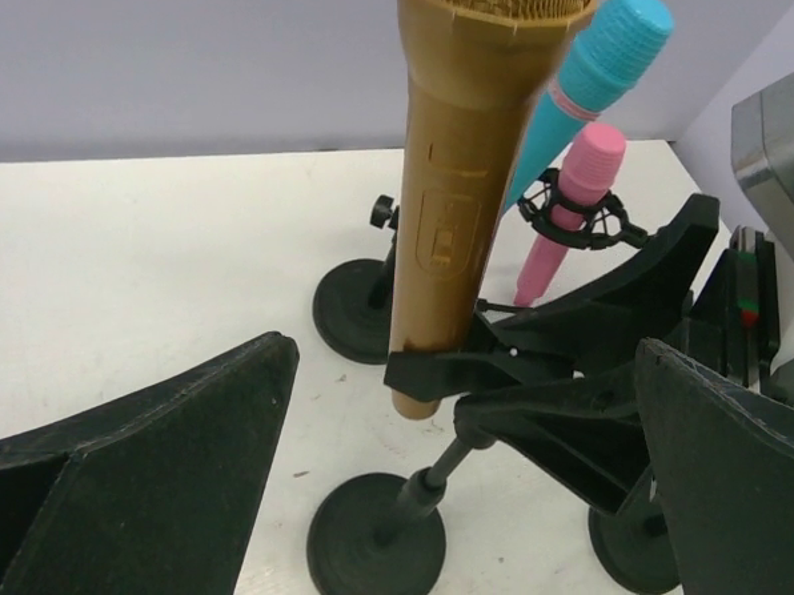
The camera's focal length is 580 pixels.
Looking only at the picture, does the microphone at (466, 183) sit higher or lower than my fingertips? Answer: Higher.
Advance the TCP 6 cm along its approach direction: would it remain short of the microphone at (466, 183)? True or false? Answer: False.
